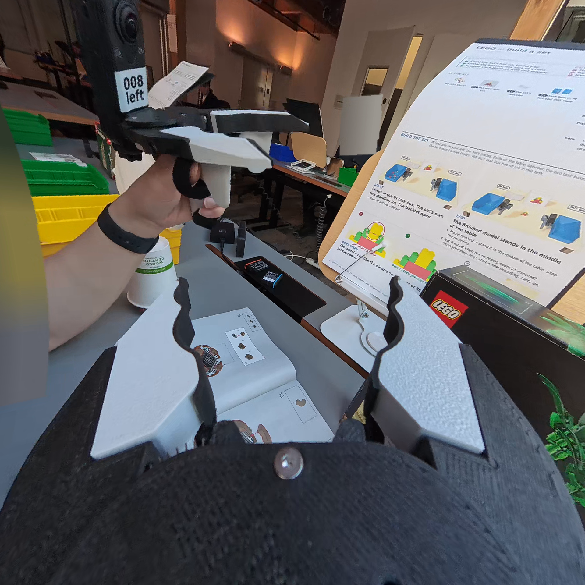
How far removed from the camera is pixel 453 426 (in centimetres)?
6.0

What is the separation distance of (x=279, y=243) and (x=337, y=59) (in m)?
4.16

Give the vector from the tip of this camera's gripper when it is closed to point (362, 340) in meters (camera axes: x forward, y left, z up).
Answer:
(0.351, -0.145, -0.111)

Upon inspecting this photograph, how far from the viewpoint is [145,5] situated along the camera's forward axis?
15.134ft

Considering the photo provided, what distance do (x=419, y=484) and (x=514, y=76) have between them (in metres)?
0.51

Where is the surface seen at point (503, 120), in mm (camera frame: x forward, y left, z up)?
(312, -268, 219)

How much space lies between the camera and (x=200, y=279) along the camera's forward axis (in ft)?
1.86

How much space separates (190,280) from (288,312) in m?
0.23

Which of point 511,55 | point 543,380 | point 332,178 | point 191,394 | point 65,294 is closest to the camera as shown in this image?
point 191,394

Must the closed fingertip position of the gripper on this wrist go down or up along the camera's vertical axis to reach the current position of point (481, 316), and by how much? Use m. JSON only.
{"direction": "down", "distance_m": 0.032}

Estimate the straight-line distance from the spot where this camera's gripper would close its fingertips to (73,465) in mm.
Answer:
121

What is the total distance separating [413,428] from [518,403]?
192mm

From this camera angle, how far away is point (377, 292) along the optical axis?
15.34 inches

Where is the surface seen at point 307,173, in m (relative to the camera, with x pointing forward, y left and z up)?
(2.014, -0.124, 0.979)

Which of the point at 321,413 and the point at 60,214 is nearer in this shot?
the point at 321,413

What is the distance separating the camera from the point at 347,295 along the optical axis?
1.97 m

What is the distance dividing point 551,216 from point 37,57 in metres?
6.97

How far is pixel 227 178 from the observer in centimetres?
20.7

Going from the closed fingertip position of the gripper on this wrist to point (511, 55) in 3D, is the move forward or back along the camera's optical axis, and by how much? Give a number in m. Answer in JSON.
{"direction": "forward", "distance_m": 0.196}

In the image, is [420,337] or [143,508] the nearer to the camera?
[143,508]

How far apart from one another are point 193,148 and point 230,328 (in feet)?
1.10

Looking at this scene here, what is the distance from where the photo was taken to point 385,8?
11.896 feet

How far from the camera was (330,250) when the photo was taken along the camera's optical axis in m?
0.44

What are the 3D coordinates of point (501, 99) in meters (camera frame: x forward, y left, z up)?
(0.320, -0.272, 0.251)

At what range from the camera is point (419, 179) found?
359 mm

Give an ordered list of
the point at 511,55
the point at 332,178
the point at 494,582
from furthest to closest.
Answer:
the point at 332,178 → the point at 511,55 → the point at 494,582
